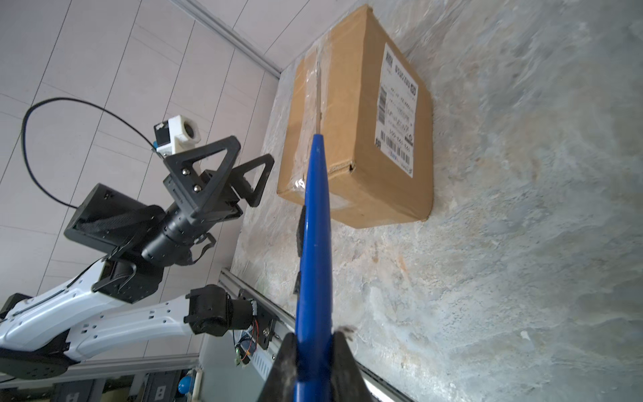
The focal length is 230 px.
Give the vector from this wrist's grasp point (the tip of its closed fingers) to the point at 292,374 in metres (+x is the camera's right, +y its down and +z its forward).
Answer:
(-0.004, -0.008, -0.029)

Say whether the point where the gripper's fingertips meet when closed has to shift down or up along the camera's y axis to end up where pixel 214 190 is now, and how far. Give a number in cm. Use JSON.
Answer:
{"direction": "up", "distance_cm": 7.7}

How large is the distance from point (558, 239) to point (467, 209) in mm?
76

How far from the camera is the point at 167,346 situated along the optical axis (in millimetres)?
717

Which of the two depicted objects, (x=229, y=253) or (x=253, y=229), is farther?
(x=229, y=253)

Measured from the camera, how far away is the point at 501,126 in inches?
9.94

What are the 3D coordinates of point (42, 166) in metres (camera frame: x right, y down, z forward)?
(-0.666, -0.121, 0.563)

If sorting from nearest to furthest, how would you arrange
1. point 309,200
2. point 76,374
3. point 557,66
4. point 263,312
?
1. point 309,200
2. point 557,66
3. point 263,312
4. point 76,374

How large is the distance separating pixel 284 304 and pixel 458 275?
33.9cm

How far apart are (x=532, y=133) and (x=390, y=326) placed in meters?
0.25

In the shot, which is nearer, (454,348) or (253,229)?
(454,348)

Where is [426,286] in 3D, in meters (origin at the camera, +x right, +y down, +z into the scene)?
(0.141, 0.078, 0.273)

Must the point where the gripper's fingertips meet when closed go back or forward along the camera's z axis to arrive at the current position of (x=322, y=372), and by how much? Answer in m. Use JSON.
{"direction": "back", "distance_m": 0.023}

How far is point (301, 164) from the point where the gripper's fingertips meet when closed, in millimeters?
194

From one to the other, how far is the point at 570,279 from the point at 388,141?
0.19 m

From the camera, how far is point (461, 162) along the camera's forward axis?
275mm

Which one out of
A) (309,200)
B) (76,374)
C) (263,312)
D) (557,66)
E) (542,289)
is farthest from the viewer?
(76,374)

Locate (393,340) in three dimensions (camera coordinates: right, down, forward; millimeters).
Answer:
(106, 147, 287)

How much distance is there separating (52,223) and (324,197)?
31.84 inches

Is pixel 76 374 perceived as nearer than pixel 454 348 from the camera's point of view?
No

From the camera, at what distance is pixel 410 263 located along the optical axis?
29.4 centimetres

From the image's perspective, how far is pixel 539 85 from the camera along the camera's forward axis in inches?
9.29

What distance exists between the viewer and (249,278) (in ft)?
2.08

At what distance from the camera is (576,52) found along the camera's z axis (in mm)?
221

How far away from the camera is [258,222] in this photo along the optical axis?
0.68 m

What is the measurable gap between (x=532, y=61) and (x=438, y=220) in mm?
186

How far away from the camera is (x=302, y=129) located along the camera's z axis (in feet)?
0.90
